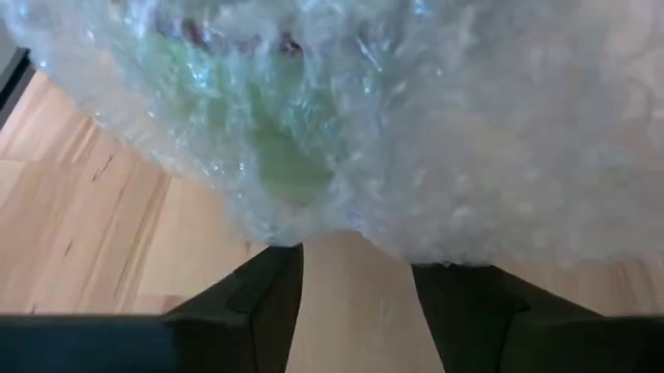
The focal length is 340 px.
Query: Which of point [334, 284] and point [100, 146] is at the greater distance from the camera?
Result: My answer is point [100, 146].
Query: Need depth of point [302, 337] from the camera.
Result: Approximately 0.133m.
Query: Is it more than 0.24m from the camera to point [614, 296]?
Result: no
